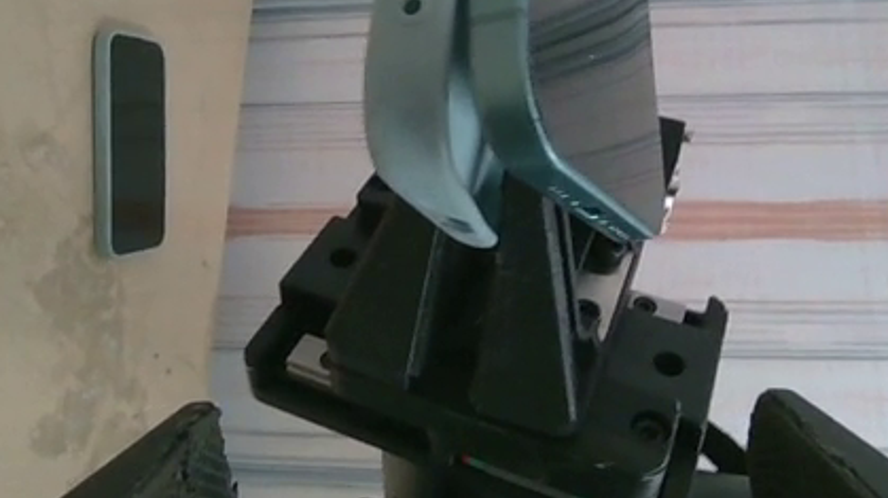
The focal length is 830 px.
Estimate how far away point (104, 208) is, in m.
0.53
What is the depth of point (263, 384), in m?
0.18
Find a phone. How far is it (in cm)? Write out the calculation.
Location: (128, 58)
Endpoints: (130, 30), (130, 253)
Apparent span = 253 - 30 = 223 px
Actual span ≈ 15.0 cm
Depth = focal length × actual span / apparent span = 830 × 15.0 / 223 = 55.8 cm
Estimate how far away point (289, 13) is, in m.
0.85
